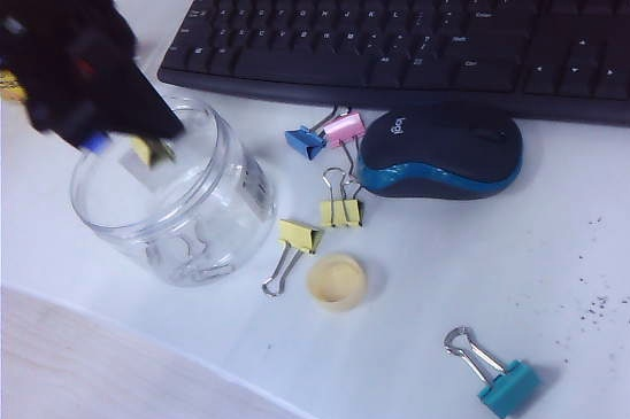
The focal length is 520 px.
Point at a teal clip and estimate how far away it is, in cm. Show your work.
Location: (507, 390)
Opposite edges: (452, 330), (524, 402)
Apparent span = √((524 − 452)² + (402 − 330)²) = 102 px
Physical span ≈ 5.1 cm
Distance = focal length × physical span / apparent span = 520 × 5.1 / 102 = 26.0 cm
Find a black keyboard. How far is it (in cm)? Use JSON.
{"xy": [616, 62], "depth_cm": 29.4}
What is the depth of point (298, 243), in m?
0.320
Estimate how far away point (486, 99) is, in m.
0.314
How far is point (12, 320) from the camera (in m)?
0.451
